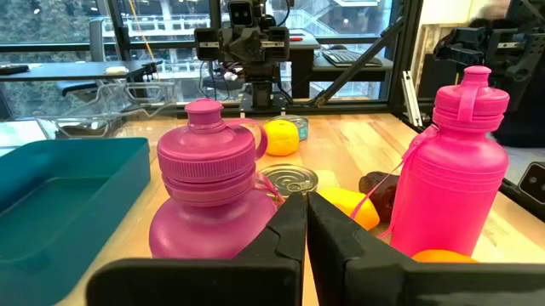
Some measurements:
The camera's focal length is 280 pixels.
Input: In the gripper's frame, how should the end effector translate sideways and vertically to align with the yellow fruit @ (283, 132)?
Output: right by 0.3 centimeters and down by 7.3 centimeters
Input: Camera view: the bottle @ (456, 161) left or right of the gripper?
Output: right
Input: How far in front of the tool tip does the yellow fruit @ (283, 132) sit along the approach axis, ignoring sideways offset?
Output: 37.8 centimeters
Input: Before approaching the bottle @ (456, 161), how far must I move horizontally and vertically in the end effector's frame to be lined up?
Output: right by 14.0 centimeters and down by 2.7 centimeters
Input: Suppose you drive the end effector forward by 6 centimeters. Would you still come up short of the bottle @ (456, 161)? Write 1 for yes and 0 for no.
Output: 1
